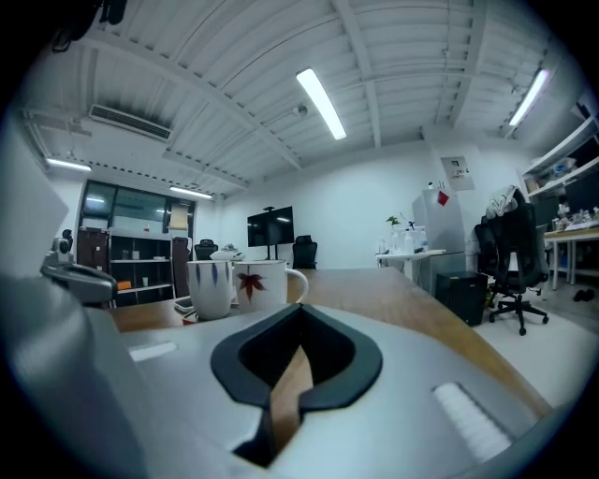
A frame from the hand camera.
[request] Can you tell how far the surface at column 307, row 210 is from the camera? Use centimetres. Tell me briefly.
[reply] About 290cm.
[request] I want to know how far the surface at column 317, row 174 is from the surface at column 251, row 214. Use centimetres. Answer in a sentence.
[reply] It comes to 203cm.
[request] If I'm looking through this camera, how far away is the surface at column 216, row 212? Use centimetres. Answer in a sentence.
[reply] I'd estimate 415cm.
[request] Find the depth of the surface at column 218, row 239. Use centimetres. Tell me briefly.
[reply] Estimated at 419cm.
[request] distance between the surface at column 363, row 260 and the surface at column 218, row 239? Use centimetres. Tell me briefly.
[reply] Looks like 424cm.
